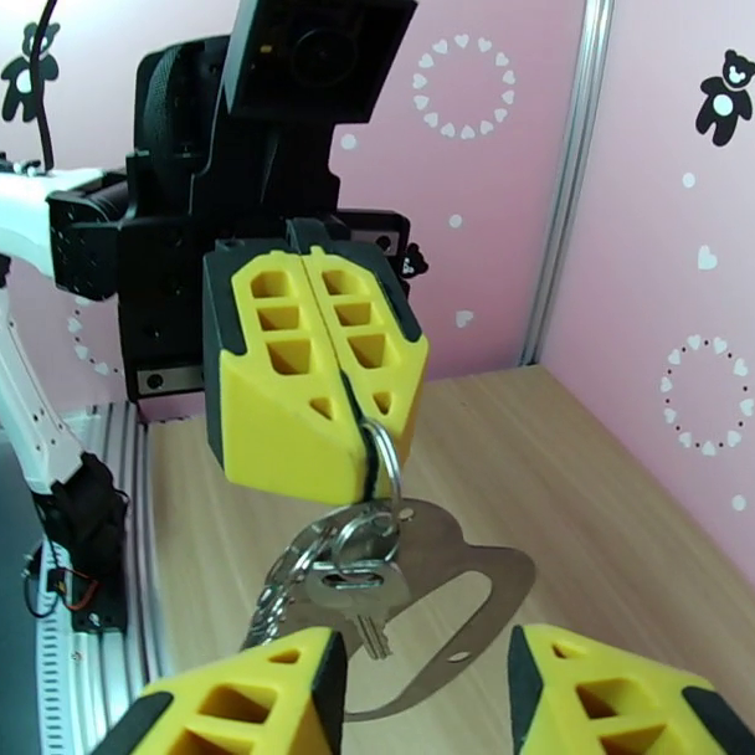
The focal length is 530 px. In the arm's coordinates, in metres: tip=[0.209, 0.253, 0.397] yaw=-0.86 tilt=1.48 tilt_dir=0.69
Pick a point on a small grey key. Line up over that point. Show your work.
Small grey key: at (368, 617)
Where the gripper would land: below the image
Offset right in the image ≈ -0.012 m
Offset up in the image ≈ 0.018 m
Image right, in the arm's axes = (cos(yaw), sin(yaw)) = (cos(-0.86), sin(-0.86)) = (0.652, -0.758)
Image up, in the arm's axes = (-sin(yaw), cos(yaw)) = (0.758, 0.652)
Move = offset right · image right + offset up · image up = -0.012 · (0.652, -0.758) + 0.018 · (0.758, 0.652) = (0.006, 0.021) m
New position = tip + move = (0.209, 0.253) + (0.006, 0.021) = (0.215, 0.274) m
Length of the move = √(0.006² + 0.021²) = 0.022 m
Lined up already (within 0.02 m)? 0.022 ≥ 0.02, so no
